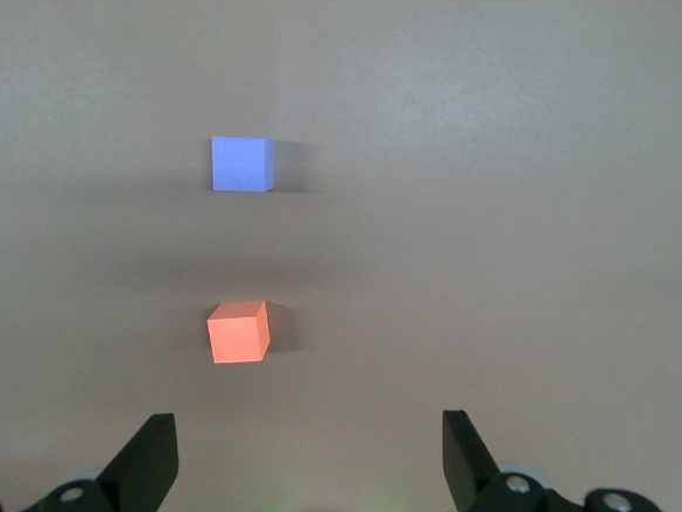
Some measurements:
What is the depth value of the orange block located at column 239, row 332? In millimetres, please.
560mm
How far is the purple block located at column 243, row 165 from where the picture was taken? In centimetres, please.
50.5cm
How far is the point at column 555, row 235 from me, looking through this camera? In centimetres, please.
57.8cm
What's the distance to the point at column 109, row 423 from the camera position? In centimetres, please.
66.3cm
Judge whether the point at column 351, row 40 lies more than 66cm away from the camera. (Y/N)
N
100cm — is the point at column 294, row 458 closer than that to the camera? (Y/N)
Y
